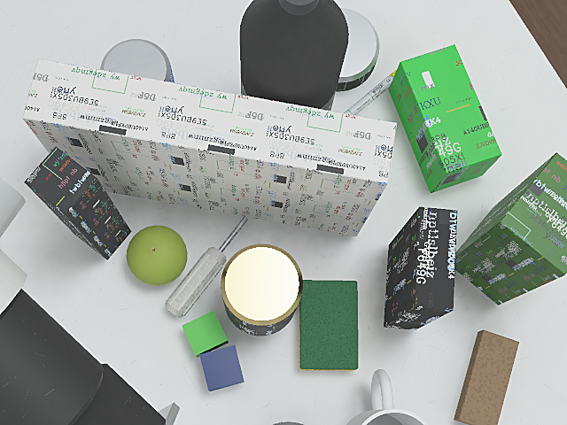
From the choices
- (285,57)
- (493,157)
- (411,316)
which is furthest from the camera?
(493,157)

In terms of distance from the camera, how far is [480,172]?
0.886m

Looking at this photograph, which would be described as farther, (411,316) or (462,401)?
(462,401)

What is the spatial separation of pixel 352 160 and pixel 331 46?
9.2cm

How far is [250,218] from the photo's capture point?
89.0cm

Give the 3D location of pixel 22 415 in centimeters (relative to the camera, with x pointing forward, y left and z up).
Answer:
(41.5, 12.6, -9.9)

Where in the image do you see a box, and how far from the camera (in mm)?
(79, 202), 685 mm

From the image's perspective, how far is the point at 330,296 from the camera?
84.9 cm

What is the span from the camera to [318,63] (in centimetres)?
66.7

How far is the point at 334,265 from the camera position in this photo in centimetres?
88.2

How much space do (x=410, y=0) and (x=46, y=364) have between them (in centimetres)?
66.8

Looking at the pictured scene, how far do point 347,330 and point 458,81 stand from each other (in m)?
0.270

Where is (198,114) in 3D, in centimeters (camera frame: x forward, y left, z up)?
(69.5, 6.9, 7.9)

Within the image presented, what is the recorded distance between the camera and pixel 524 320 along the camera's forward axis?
87.6cm

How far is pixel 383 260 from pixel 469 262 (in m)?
0.093

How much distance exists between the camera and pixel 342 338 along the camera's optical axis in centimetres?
84.0

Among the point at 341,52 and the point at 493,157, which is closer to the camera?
the point at 341,52

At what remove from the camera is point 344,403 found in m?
0.850
